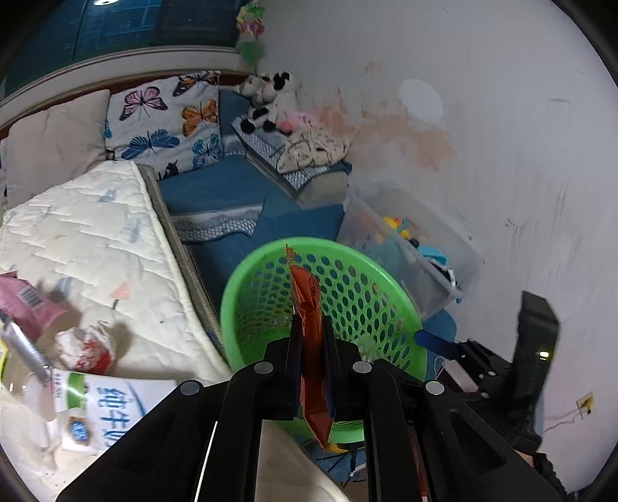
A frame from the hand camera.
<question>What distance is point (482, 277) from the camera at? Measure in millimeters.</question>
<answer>It's roughly 664 millimeters from the lens.</answer>
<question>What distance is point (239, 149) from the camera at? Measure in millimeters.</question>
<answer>It's roughly 1143 millimeters from the lens.</answer>
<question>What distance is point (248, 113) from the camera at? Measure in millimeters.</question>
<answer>It's roughly 1058 millimeters from the lens.</answer>
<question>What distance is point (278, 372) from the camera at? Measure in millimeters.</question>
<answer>It's roughly 77 millimeters from the lens.</answer>
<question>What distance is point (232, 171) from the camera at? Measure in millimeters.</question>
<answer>It's roughly 1022 millimeters from the lens.</answer>
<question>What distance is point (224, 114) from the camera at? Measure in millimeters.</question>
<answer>It's roughly 1003 millimeters from the lens.</answer>
